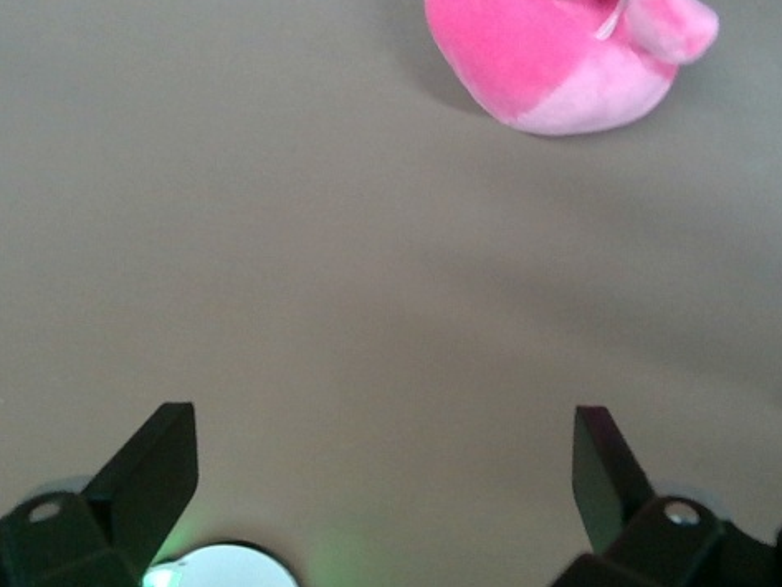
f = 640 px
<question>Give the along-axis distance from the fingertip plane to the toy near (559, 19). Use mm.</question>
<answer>216 mm.</answer>
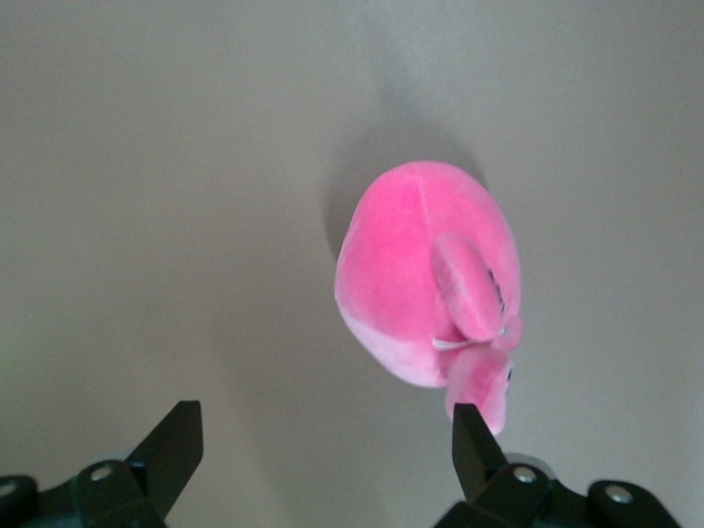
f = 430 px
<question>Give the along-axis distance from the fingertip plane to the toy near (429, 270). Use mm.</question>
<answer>95 mm.</answer>
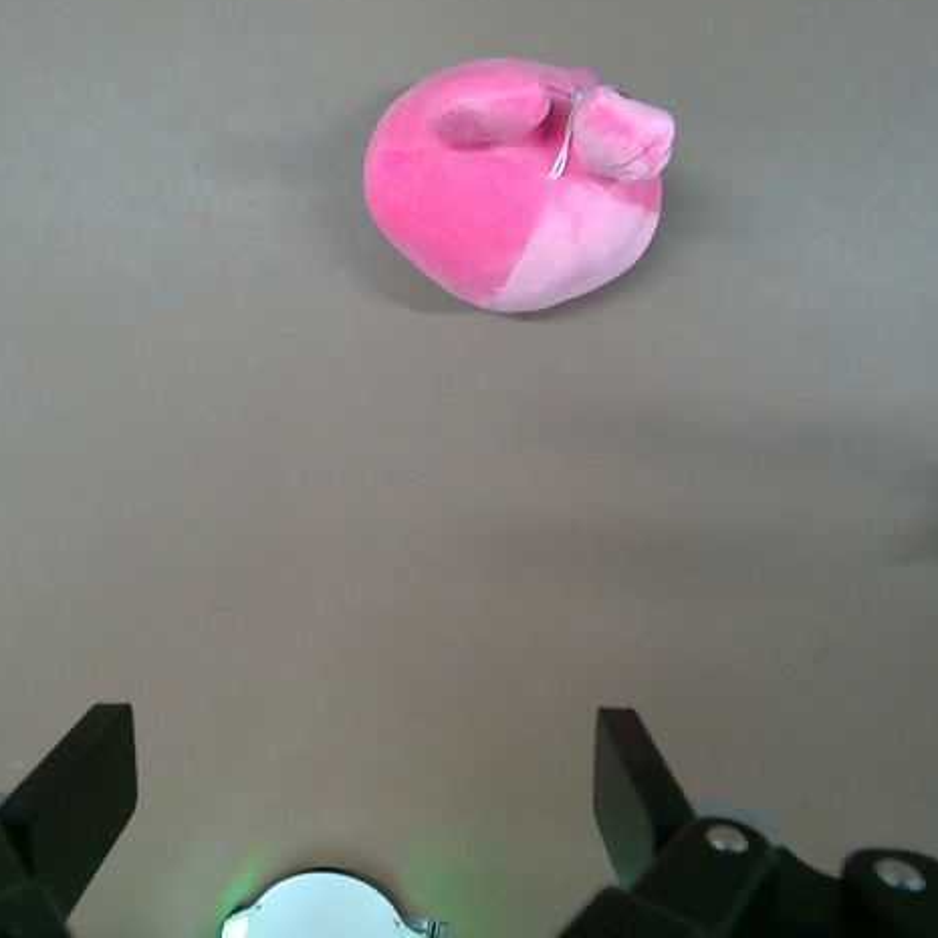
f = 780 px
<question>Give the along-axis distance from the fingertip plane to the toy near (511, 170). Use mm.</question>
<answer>261 mm.</answer>
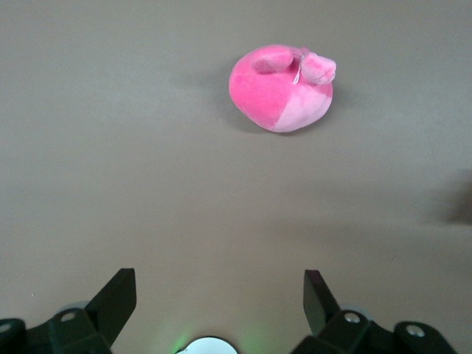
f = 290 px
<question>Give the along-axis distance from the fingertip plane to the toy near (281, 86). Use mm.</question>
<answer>291 mm.</answer>
